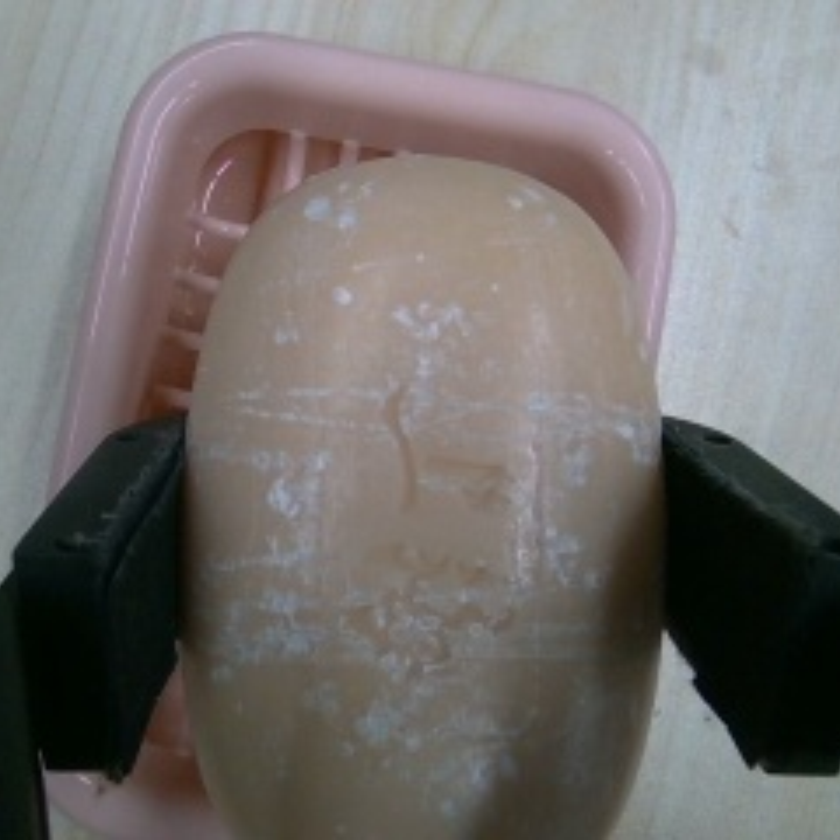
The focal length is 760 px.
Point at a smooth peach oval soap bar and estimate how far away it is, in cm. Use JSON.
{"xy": [421, 568], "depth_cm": 7.3}
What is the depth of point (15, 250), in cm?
14.3
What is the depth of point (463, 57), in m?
0.145
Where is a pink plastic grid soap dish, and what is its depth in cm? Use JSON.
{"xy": [267, 110], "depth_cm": 12.0}
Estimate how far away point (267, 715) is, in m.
0.074
